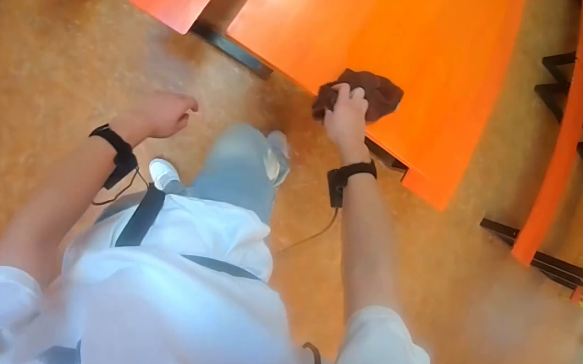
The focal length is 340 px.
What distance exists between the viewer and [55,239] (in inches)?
11.95

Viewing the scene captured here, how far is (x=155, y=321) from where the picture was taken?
265 millimetres

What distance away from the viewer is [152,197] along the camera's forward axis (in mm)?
466

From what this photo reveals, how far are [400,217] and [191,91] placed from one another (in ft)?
3.742

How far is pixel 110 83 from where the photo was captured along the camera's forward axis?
129.3 cm

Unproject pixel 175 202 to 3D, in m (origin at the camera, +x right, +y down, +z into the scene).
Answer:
(-0.176, 0.034, 0.493)

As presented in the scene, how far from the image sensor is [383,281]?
428mm

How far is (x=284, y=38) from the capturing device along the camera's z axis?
645 millimetres

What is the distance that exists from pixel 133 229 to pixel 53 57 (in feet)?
4.332

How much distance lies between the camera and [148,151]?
1374mm

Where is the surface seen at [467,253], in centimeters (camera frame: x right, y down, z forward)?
(99.5, 43.4, 168.8)

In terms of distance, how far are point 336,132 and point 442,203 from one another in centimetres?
77.3

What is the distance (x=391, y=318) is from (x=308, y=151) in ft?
3.747

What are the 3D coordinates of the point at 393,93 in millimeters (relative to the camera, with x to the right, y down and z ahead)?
(231, -189, 710)

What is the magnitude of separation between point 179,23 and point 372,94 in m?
0.667

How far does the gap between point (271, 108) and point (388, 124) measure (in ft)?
2.605

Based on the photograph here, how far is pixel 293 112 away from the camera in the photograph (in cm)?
140.8

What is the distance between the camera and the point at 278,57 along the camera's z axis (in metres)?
0.654
